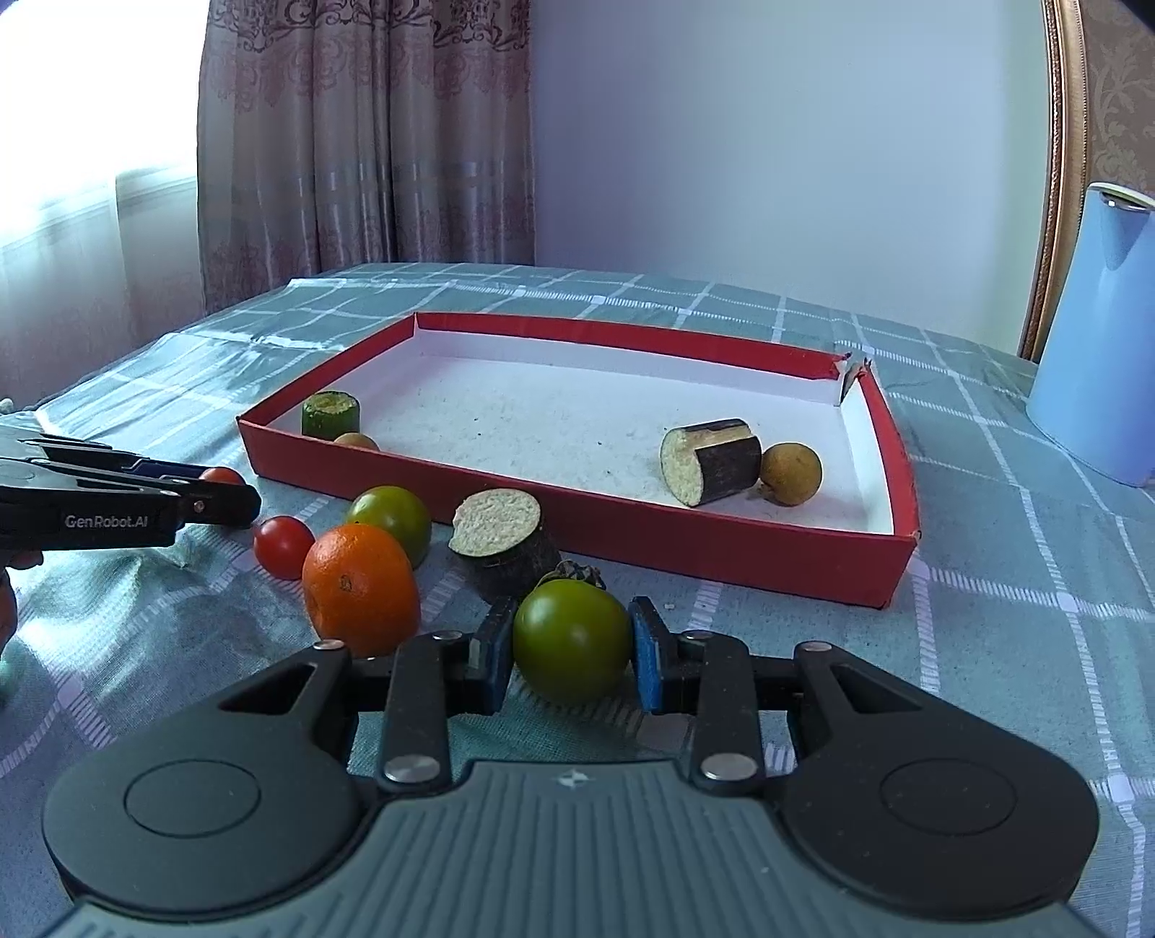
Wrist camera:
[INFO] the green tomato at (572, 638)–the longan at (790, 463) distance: 5.7 inches.
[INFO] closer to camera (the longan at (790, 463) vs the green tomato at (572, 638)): The green tomato.
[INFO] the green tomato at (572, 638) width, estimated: 1.2 inches.
